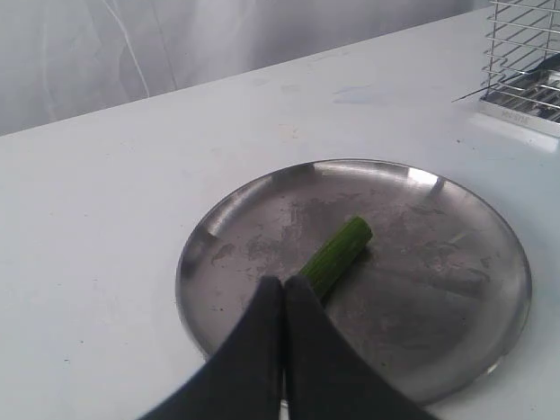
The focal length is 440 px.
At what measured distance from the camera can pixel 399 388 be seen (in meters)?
0.257

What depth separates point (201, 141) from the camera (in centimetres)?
54.2

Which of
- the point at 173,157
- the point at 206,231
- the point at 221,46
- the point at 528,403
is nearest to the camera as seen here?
the point at 528,403

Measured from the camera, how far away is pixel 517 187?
39.8 cm

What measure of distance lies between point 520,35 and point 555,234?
1.579ft

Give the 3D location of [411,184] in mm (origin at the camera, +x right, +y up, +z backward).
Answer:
(121, 23, -408)

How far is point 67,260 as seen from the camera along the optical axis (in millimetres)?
384

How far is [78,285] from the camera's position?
357 millimetres

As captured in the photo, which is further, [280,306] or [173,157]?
[173,157]

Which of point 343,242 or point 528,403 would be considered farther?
point 343,242

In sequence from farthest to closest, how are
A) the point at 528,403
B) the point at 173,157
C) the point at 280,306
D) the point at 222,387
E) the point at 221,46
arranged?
the point at 221,46, the point at 173,157, the point at 528,403, the point at 280,306, the point at 222,387

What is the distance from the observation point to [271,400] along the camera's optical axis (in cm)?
6.6

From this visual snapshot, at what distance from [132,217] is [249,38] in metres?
0.440

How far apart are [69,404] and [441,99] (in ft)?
1.660

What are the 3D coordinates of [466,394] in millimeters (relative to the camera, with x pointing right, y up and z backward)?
(103, -101, -252)

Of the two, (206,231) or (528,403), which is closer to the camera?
(528,403)

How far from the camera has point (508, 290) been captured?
30.0 centimetres

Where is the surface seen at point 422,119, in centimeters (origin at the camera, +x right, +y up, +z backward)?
(16.9, 10.7, -52.2)

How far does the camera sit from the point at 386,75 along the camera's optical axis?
2.107 ft

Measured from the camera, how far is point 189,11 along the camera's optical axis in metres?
0.684

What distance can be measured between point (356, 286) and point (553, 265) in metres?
0.139

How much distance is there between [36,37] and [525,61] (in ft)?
2.266

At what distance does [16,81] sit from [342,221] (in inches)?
21.82
